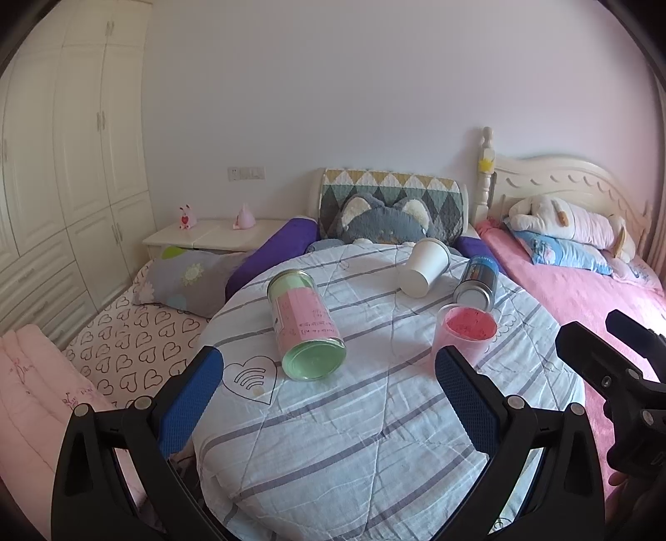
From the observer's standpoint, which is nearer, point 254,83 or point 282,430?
point 282,430

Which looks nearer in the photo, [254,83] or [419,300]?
[419,300]

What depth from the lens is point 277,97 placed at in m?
1.140

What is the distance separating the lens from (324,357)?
0.822 ft

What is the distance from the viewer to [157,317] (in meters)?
0.988

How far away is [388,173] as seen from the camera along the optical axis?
1163 mm

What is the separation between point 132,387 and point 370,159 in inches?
57.50

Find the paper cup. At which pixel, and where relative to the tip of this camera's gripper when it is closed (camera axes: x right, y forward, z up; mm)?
(425,266), offset (153, 250, 46)

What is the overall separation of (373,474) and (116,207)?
2051 millimetres

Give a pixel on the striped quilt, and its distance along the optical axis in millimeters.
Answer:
(354, 437), 199 millimeters

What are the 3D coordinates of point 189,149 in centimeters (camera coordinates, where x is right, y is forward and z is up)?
(-91.9, 138.8, 83.6)

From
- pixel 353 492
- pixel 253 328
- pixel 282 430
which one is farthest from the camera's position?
pixel 253 328

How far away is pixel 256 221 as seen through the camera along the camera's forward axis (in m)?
1.488

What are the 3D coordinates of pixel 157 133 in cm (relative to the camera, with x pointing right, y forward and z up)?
(-123.8, 136.2, 103.2)

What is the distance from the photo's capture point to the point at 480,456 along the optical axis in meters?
0.160

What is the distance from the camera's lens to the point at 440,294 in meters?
0.399

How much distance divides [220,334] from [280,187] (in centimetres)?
123.2

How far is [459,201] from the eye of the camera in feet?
3.427

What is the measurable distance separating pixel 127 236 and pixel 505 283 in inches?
85.08
